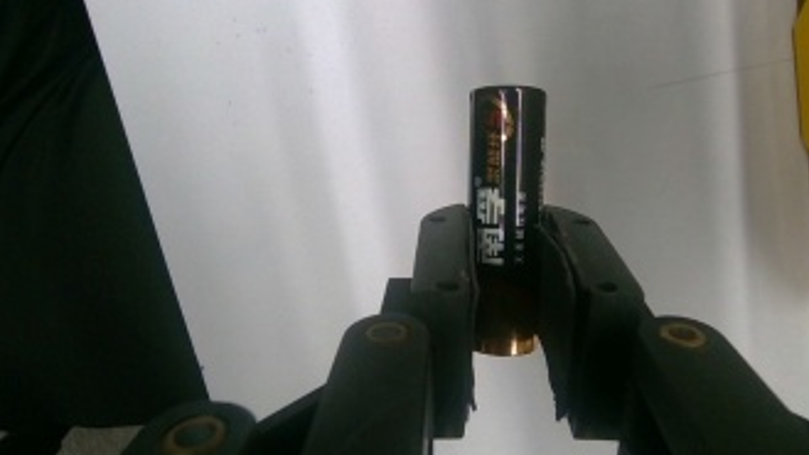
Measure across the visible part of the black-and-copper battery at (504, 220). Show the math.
True size ~ 1.2 cm
Edge pixels: (473, 220), (537, 220)
Size in pixels = 537 - 473 = 64 px
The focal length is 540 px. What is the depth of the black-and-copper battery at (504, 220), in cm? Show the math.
Distance = focal length * true size / size in pixels = 540 * 1.2 / 64 = 10.1 cm
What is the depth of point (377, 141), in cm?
21.6
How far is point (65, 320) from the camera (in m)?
0.30
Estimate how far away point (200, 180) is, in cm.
21.3
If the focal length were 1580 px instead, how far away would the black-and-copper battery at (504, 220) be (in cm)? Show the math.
Distance = focal length * true size / size in pixels = 1580 * 1.2 / 64 = 29.6 cm
